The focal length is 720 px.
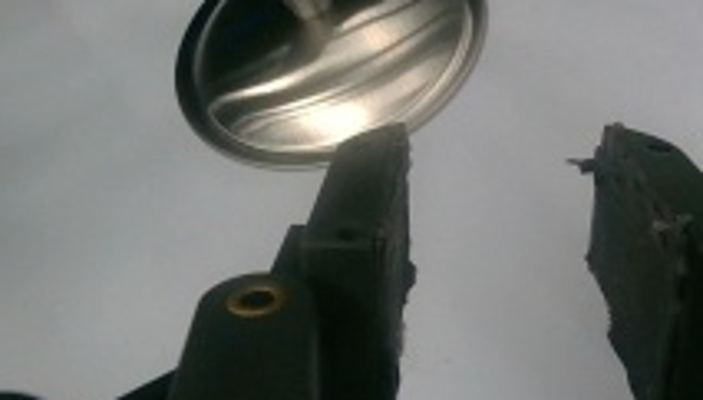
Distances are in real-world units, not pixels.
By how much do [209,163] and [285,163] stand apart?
37mm

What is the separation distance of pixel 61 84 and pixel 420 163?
0.20 metres

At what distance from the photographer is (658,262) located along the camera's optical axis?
0.255 ft

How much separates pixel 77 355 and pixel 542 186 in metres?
0.19

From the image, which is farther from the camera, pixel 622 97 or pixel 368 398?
pixel 622 97

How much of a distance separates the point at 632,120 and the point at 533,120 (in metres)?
0.04

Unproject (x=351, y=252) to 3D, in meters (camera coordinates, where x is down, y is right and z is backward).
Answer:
(0.005, 0.000, -0.075)

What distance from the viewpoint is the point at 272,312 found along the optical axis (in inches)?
2.82

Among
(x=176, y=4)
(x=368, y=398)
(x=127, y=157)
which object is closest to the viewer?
(x=368, y=398)

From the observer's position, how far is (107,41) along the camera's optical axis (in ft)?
1.24

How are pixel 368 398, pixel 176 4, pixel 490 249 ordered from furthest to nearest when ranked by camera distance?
pixel 176 4
pixel 490 249
pixel 368 398

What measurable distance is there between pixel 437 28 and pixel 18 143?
0.21 meters

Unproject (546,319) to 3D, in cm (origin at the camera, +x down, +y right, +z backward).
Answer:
(4.0, 6.6, -23.8)

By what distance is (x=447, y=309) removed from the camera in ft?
0.82

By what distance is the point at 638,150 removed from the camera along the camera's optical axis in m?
0.09

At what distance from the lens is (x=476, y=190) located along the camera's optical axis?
0.27 metres

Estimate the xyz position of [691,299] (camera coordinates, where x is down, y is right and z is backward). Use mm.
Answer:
(10, 35, -72)

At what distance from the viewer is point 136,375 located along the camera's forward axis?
0.28 metres

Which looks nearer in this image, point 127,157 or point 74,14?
point 127,157

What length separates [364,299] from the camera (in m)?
0.08

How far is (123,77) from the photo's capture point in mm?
359

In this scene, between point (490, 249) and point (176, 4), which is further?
point (176, 4)

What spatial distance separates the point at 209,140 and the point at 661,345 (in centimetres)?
26.3
